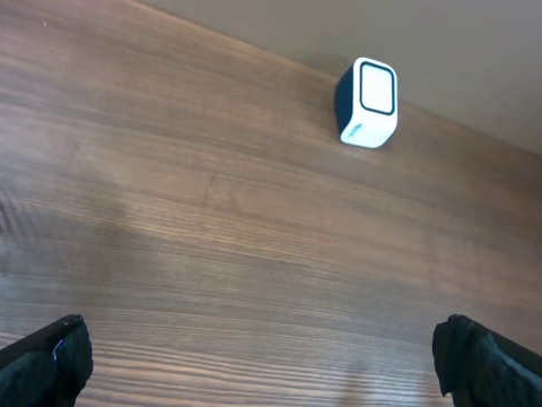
**Is the spot at [176, 110] or the spot at [413, 78] the nearer one?**
the spot at [176, 110]

**Is the spot at [95, 364] or the scanner seen at [368, 104] the nearer one?**
the spot at [95, 364]

**Is the spot at [49, 355] or the spot at [17, 205] the nearer one?**
the spot at [49, 355]

**Is the spot at [369, 86] or the spot at [68, 347] the nearer one?**
the spot at [68, 347]

**how far is the scanner seen at [368, 104] from the spot at [49, 355] in real life**
approx. 581 mm

